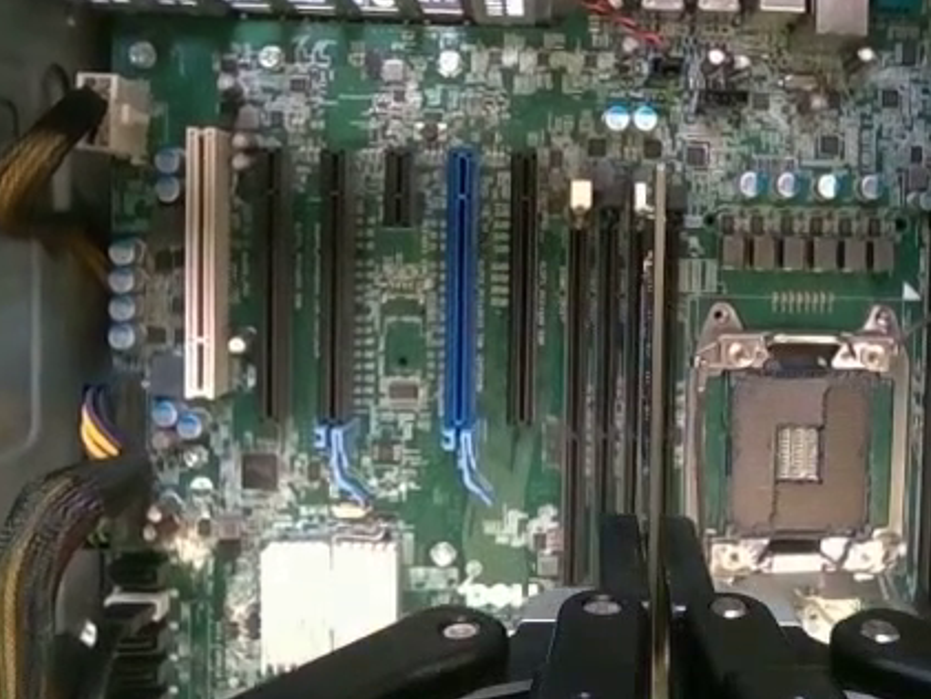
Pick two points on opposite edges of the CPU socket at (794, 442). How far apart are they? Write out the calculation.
Actual size ~ 8.2 cm
Opposite edges: (791, 573), (798, 332)
Apparent size = sqrt((798 - 791)**2 + (573 - 332)**2) = 241 px
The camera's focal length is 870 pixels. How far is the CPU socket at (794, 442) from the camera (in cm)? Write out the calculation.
Depth = focal length * actual size / apparent size = 870 * 8.2 / 241 = 29.6 cm
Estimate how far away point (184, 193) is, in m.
0.281
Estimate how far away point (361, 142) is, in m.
0.289
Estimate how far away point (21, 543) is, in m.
0.206
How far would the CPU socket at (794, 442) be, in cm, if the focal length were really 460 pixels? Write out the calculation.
Depth = focal length * actual size / apparent size = 460 * 8.2 / 241 = 15.7 cm
